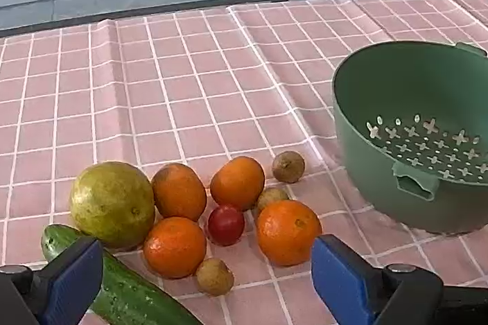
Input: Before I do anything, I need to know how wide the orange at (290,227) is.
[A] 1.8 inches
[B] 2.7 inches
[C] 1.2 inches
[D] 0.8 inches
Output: A
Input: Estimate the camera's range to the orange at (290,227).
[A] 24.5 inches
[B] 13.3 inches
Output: B
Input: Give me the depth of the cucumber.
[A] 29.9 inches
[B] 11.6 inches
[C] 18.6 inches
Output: B
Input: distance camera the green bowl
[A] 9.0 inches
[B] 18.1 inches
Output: B
